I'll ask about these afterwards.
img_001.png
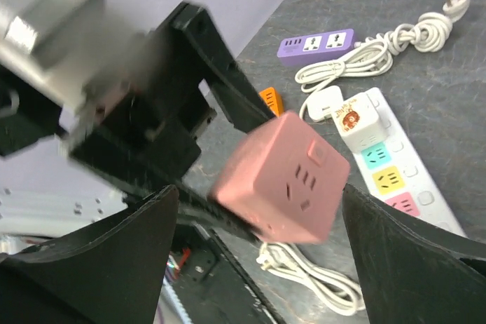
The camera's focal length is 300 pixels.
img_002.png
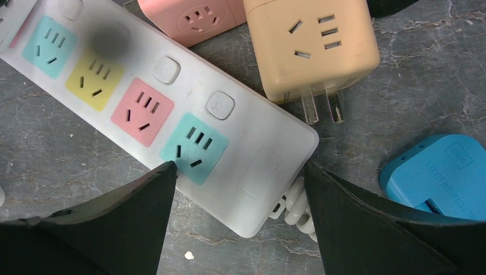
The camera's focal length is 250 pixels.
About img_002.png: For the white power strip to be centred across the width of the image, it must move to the right.
